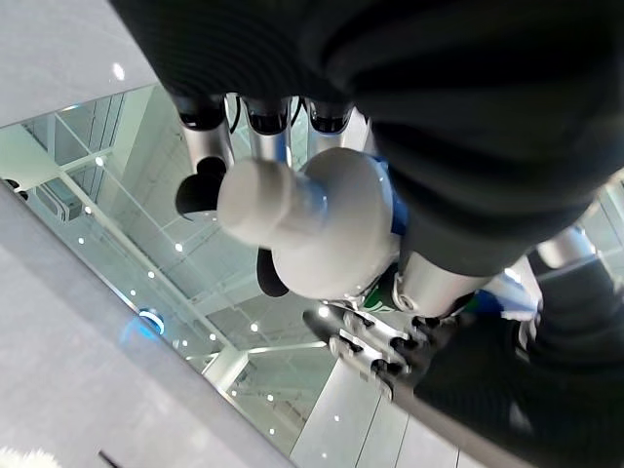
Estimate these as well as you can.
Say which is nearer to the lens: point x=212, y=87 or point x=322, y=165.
point x=212, y=87

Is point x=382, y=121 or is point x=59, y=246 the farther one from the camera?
point x=59, y=246

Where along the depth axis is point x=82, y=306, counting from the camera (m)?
0.363

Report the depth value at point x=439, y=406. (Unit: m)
0.147

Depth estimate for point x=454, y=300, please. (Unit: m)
0.123

